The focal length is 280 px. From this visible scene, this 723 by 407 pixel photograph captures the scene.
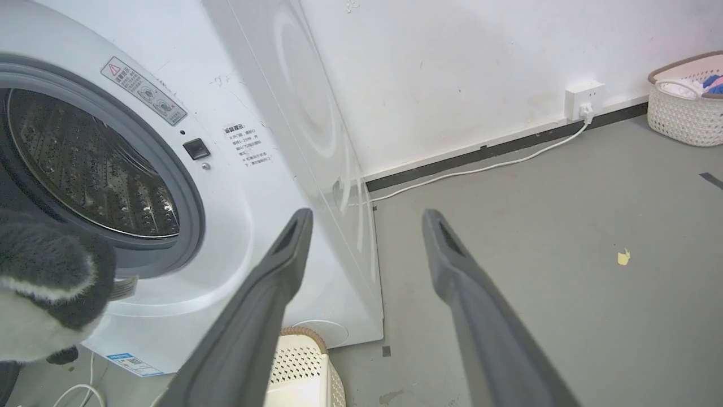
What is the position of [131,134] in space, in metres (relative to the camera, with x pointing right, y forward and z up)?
(-0.252, 0.298, 0.071)

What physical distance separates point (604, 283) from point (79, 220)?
38.54 inches

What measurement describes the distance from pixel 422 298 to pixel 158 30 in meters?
0.610

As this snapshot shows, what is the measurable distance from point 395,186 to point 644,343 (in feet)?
2.278

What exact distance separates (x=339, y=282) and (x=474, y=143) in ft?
2.200

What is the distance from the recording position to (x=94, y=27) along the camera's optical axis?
0.741ft

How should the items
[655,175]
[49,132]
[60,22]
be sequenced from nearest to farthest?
[60,22] < [49,132] < [655,175]

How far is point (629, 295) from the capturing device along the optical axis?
0.479 m

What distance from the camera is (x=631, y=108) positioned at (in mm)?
815

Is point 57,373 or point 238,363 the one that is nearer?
point 238,363

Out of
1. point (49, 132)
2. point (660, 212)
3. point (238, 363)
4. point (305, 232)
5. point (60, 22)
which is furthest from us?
point (660, 212)

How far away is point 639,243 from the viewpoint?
0.542m

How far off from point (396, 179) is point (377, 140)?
0.156m

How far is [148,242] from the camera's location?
504mm

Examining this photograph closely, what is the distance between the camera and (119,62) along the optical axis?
0.258m

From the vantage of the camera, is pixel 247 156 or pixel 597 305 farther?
pixel 597 305

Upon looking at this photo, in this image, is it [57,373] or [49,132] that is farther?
[57,373]

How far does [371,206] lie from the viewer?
902 mm

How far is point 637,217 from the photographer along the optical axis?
0.584 m

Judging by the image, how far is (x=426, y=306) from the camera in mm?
589

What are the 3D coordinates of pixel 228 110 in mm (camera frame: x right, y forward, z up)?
(-129, 270, 87)

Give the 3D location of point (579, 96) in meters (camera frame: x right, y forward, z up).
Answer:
(0.630, 0.767, 0.291)

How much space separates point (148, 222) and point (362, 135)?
1.906 feet
